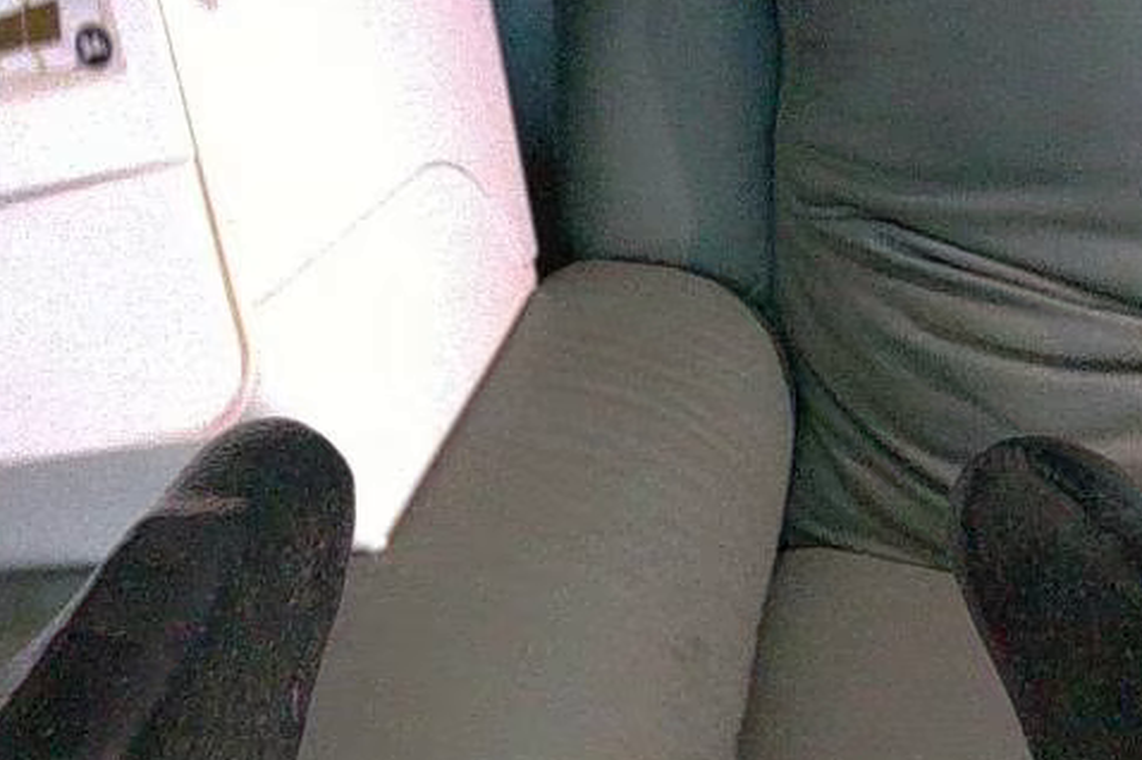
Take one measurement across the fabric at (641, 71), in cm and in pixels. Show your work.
Physical size ≈ 15.6 cm
Endpoints: (560, 75), (775, 67)
Apparent size = √((775 − 560)² + (75 − 67)²) = 215 px
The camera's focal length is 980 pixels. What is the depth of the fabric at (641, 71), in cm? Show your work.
Depth = focal length × physical size ÷ apparent size = 980 × 15.6 ÷ 215 = 71.1 cm
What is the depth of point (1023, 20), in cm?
51.7
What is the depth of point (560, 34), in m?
0.70
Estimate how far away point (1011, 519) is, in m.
0.09
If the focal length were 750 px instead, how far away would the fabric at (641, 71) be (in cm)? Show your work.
Depth = focal length × physical size ÷ apparent size = 750 × 15.6 ÷ 215 = 54.4 cm
